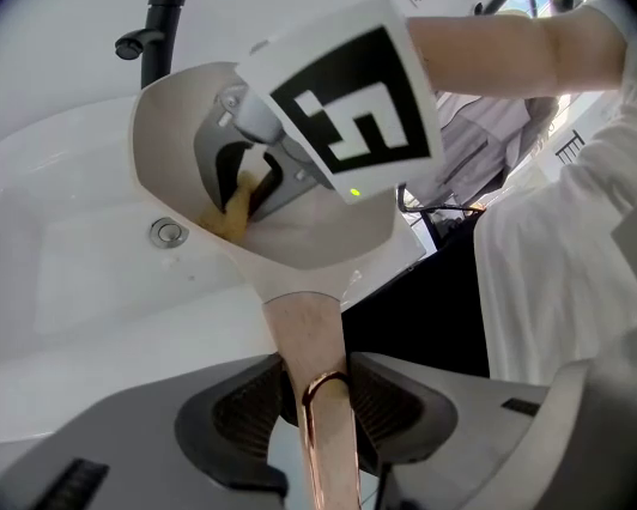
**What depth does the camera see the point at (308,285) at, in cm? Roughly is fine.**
Approximately 12 centimeters

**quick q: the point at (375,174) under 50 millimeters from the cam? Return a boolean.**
False

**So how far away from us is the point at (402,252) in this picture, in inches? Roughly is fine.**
Approximately 10 inches

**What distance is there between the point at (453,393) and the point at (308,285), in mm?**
Approximately 94 millimeters

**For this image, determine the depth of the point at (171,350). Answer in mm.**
Approximately 165 millimeters

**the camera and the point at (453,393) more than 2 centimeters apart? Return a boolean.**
True

